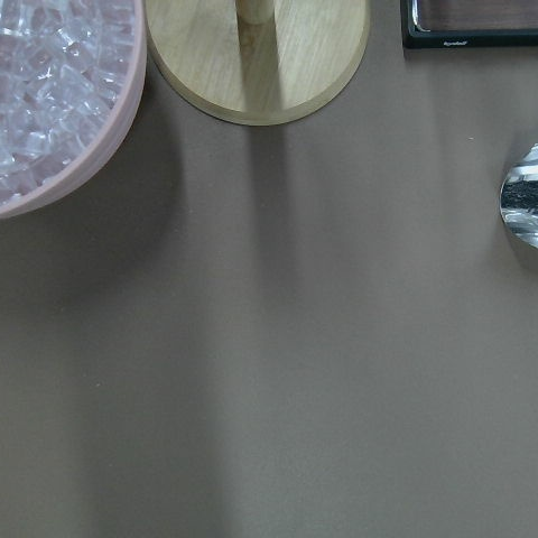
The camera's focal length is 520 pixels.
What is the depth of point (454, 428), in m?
0.351
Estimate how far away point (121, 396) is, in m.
0.339
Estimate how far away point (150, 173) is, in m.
0.344
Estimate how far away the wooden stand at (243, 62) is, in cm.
34.2
